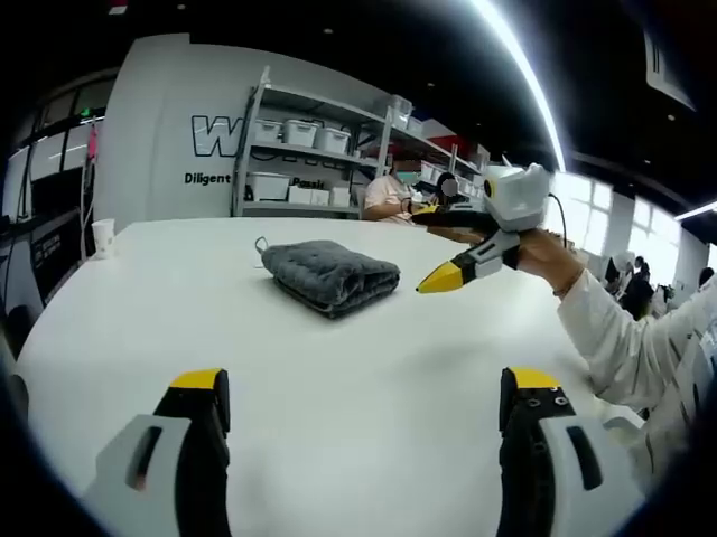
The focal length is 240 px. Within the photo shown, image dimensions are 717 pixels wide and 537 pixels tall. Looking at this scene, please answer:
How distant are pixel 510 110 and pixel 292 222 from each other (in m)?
4.22

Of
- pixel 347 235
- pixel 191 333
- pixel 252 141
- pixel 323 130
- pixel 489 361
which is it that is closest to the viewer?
pixel 191 333

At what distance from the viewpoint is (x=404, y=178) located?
5.642ft

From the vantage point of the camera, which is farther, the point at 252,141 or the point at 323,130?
the point at 323,130

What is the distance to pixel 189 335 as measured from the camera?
8.22 inches

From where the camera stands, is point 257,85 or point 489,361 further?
point 257,85

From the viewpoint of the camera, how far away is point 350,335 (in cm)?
28.3

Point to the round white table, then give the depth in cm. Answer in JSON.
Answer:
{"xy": [336, 393], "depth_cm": 19.0}

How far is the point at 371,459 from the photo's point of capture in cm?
12.9

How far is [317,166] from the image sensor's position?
108.75 inches

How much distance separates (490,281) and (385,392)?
0.54 m

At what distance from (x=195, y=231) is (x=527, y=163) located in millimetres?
6642

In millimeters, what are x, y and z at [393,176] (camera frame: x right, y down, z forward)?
(234, -722, 1739)

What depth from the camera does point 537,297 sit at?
53.8cm

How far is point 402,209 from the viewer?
1633 mm

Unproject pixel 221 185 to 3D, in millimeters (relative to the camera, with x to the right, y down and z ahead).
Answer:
(-1533, -902, 2103)

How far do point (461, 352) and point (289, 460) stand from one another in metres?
0.24

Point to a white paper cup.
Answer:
[103,236]

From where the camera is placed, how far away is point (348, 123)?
2.73 meters

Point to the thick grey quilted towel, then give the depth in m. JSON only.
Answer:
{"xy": [329, 275], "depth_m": 0.306}
